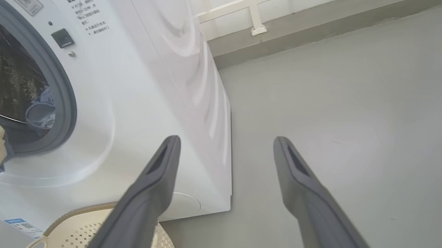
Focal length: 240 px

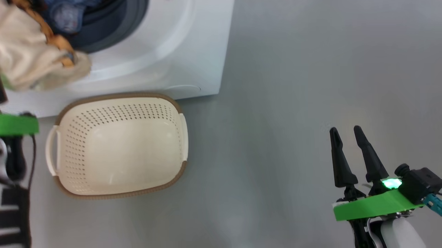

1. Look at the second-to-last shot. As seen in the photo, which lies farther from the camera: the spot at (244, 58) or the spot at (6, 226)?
The spot at (244, 58).
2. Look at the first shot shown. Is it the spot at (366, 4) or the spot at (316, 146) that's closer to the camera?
The spot at (316, 146).
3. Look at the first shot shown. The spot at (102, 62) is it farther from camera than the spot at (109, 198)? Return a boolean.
False
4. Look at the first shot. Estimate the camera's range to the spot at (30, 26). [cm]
30.2 centimetres.
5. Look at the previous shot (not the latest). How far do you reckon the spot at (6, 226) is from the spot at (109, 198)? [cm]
60.3 centimetres.
